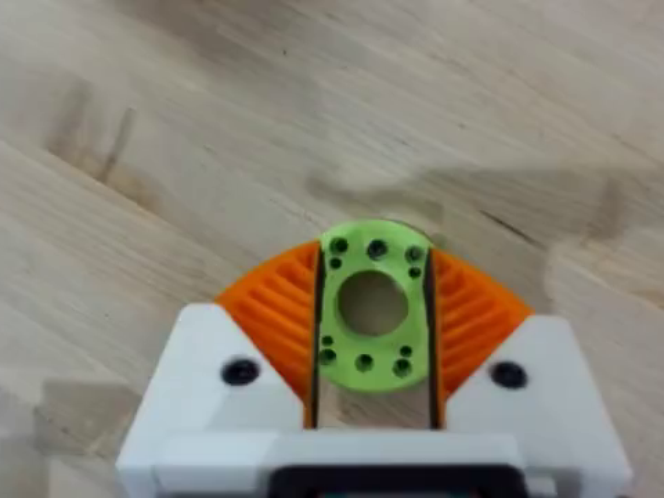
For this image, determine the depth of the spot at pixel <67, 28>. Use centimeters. Somewhere near 30.8 centimeters.
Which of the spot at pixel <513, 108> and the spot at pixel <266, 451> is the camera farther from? The spot at pixel <513, 108> is further.
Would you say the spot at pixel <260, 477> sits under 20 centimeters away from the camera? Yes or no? yes
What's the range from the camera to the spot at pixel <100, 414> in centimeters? I'd say 30.1 centimeters.
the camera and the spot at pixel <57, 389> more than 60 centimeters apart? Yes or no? no
